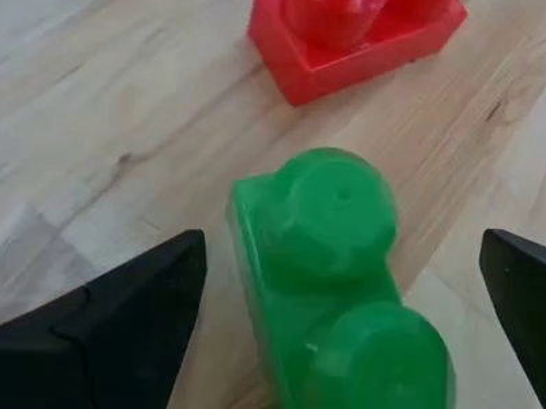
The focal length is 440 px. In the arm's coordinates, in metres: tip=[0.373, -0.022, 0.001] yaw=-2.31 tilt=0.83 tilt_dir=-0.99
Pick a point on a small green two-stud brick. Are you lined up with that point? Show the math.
Small green two-stud brick: pixel (328, 274)
Spot straight below the gripper: (350, 244)
Error right in the image ~ -0.012 m
Error up in the image ~ -0.012 m
Image right, in the arm's axes = (cos(yaw), sin(yaw)) = (cos(-2.31), sin(-2.31)) = (-0.674, -0.739)
Image up, in the arm's axes = (-sin(yaw), cos(yaw)) = (0.739, -0.674)
Move = error right * image right + error up * image up = -0.012 * (-0.674, -0.739) + (-0.012) * (0.739, -0.674) = (-0.001, 0.017) m
Goal = tip + move = (0.373, -0.022) + (-0.001, 0.017) = (0.372, -0.005) m
Distance to move = sqrt((-0.001)**2 + 0.017**2) = 0.017 m
Lined up (within 0.02 m)? 0.017 < 0.02, so yes
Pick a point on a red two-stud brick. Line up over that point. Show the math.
Red two-stud brick: pixel (356, 12)
Spot straight below the gripper: (350, 244)
Error right in the image ~ -0.005 m
Error up in the image ~ 0.053 m
Image right, in the arm's axes = (cos(yaw), sin(yaw)) = (cos(-2.31), sin(-2.31)) = (-0.674, -0.739)
Image up, in the arm's axes = (-sin(yaw), cos(yaw)) = (0.739, -0.674)
Move = error right * image right + error up * image up = -0.005 * (-0.674, -0.739) + 0.053 * (0.739, -0.674) = (0.043, -0.032) m
Goal = tip + move = (0.373, -0.022) + (0.043, -0.032) = (0.416, -0.054) m
Distance to move = sqrt(0.043**2 + (-0.032)**2) = 0.054 m
Lined up to begin with (within 0.02 m)? 0.054 >= 0.02, so no
